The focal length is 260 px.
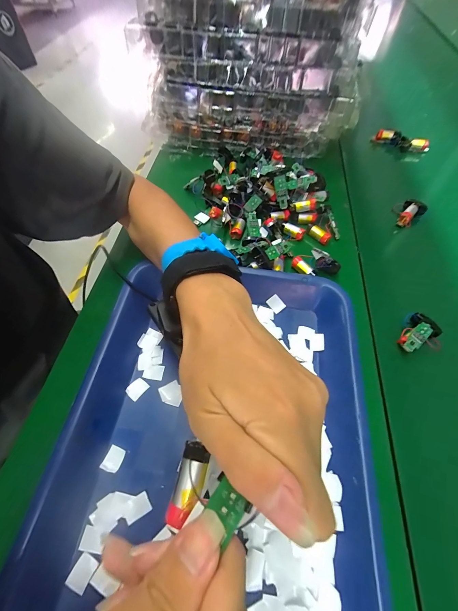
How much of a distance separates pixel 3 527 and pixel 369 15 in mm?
737

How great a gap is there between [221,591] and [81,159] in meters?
0.305

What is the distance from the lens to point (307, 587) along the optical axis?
0.193 m

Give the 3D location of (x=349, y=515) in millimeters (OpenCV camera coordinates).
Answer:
(93, 162, 204)

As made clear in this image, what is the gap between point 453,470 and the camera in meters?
0.366

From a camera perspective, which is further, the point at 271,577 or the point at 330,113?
the point at 330,113

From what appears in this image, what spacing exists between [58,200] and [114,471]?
0.244 meters

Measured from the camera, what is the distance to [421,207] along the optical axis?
40.9 centimetres

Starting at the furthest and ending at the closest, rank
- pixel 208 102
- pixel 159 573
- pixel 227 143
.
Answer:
pixel 227 143 → pixel 208 102 → pixel 159 573

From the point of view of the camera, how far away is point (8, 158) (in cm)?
20.0

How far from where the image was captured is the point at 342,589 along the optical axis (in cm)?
18.9

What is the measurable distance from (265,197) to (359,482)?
0.348 meters

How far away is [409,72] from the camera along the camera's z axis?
2.292ft

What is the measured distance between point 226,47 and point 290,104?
118 millimetres

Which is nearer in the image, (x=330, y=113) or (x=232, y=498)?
(x=232, y=498)

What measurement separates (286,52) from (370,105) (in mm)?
473

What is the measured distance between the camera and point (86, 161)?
243 millimetres

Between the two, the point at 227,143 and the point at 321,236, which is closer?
the point at 321,236

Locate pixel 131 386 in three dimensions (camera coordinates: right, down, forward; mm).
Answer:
(-96, 81, 263)

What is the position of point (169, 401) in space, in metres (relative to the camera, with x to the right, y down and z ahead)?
(-0.058, 0.093, 0.256)

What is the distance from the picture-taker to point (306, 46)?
13.21 inches

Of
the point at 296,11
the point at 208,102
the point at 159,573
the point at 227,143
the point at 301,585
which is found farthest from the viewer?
the point at 227,143

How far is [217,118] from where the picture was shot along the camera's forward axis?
1.452 feet
